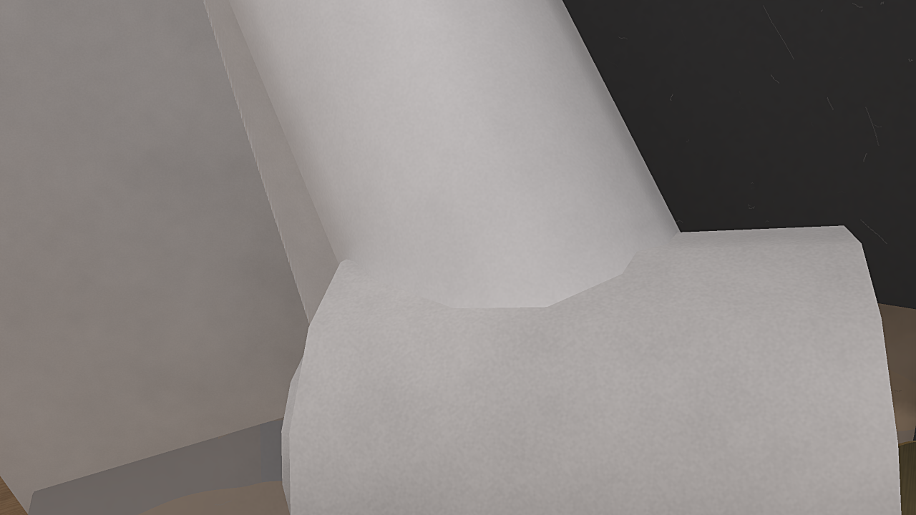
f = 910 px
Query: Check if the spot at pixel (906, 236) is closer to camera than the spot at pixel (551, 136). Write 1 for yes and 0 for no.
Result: 0
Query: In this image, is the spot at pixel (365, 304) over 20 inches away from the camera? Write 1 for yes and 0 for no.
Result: 0
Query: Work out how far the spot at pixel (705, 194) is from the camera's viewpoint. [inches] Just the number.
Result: 17.8
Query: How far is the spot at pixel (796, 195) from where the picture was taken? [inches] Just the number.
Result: 16.8
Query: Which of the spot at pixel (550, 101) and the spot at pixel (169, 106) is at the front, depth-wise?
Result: spot at pixel (550, 101)
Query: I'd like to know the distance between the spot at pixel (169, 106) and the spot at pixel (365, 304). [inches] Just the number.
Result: 12.3
